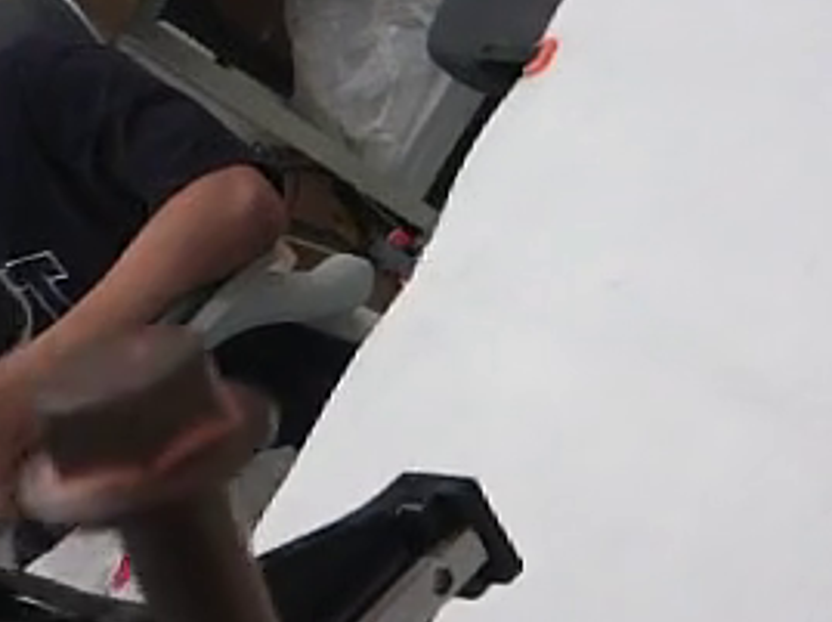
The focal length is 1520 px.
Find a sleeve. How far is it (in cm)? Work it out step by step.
Location: (109, 116)
Opposite edges: (97, 176), (162, 82)
Apparent size = √((162 - 97)² + (176 - 82)²) = 114 px
Real size ≈ 10.7 cm
Depth = focal length · real size / apparent size = 1520 · 10.7 / 114 = 142.7 cm
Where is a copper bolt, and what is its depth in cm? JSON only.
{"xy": [150, 440], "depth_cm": 11.7}
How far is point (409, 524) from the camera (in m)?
0.21
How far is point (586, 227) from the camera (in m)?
0.63
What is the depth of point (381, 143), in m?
2.48
